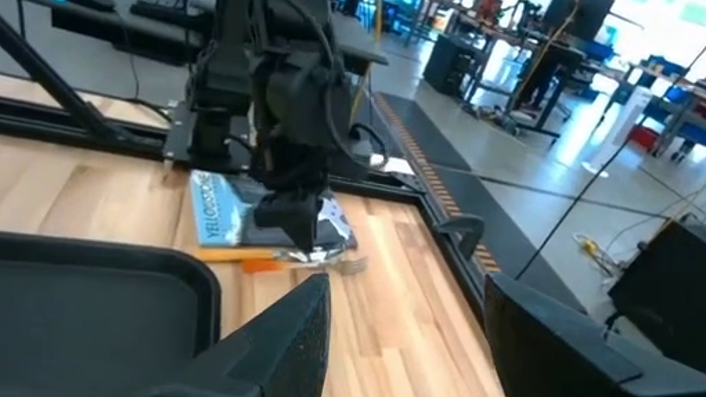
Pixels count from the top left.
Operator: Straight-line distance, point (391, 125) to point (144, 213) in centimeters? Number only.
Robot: 320.7
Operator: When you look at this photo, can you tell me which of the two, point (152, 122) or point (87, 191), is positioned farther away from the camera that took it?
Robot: point (152, 122)
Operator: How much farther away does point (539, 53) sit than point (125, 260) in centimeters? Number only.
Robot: 377.7
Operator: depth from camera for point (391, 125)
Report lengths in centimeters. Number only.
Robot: 367.1
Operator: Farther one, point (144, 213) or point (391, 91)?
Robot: point (391, 91)
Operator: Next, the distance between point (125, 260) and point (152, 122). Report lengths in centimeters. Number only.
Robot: 36.3
